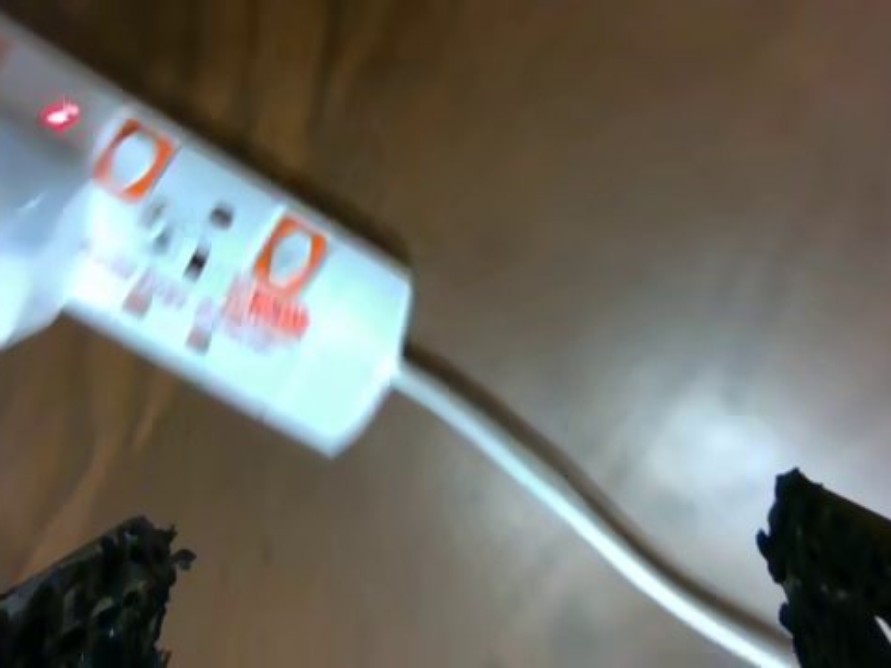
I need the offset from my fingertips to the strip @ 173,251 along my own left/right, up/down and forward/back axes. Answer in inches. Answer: Left: 3.3 in, up: 0.7 in, forward: 4.1 in
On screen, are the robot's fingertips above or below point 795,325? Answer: Below
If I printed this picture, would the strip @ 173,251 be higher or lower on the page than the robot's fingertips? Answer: Higher
